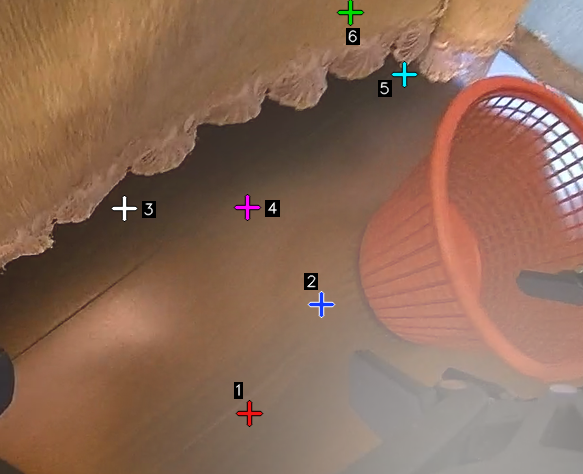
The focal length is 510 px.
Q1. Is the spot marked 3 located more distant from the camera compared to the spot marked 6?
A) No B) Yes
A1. B) Yes

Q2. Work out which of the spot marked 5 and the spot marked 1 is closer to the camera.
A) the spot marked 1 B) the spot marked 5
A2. A) the spot marked 1

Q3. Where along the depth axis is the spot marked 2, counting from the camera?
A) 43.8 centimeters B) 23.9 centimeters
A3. A) 43.8 centimeters

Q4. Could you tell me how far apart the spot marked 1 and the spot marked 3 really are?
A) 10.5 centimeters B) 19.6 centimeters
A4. B) 19.6 centimeters

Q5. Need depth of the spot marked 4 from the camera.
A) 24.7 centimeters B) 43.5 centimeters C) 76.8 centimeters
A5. B) 43.5 centimeters

